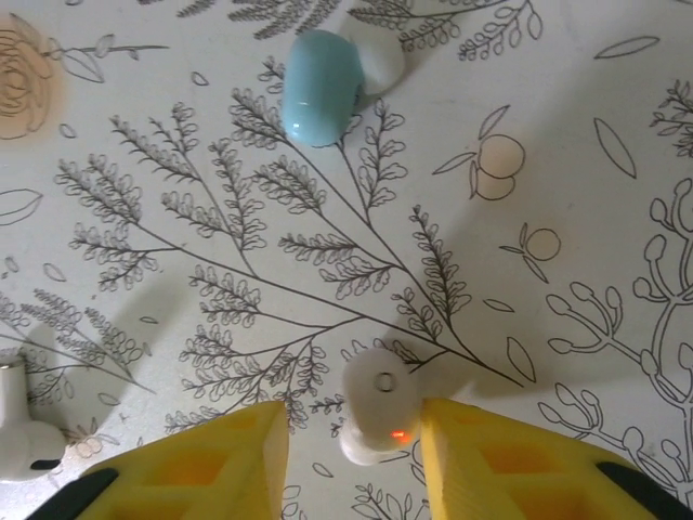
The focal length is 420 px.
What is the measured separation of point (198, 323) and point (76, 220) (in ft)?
0.136

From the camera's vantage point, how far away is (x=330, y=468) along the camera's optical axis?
106 mm

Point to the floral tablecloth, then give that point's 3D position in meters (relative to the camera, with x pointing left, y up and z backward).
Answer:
[563,142], at (-0.043, 0.024, -0.085)

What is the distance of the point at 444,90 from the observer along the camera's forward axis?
0.087 m

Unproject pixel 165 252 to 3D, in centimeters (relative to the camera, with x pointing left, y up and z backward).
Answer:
(4.6, 0.2, -10.4)

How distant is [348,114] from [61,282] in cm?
8.9

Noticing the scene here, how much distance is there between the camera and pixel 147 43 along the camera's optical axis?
9.7 cm

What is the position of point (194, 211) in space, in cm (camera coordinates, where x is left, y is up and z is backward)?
(3.7, 1.1, -10.1)

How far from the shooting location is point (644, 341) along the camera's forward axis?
8.8 cm

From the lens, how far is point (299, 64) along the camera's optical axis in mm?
78

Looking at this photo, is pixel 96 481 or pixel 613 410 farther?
pixel 613 410

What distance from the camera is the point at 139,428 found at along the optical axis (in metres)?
0.114

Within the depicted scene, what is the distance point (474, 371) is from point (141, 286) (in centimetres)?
8.4

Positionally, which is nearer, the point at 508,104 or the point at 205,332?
the point at 508,104

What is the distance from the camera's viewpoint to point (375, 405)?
0.294 feet

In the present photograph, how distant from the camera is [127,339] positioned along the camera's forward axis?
11.0cm

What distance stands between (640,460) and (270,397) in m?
0.085
